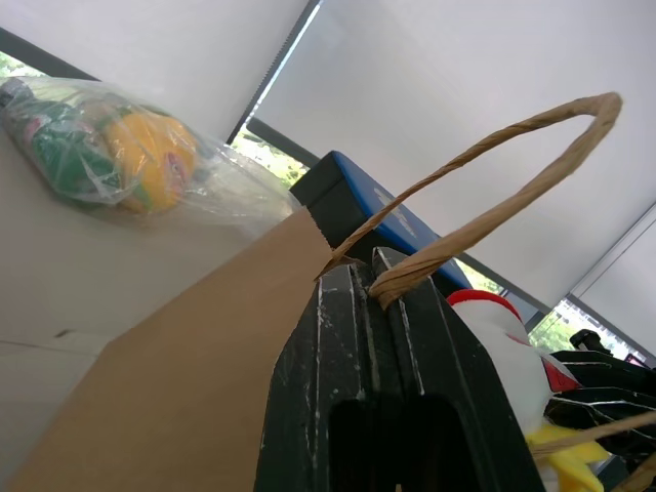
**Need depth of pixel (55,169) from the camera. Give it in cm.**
35.3

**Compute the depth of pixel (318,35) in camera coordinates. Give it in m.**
0.749

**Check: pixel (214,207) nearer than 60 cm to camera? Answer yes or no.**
Yes

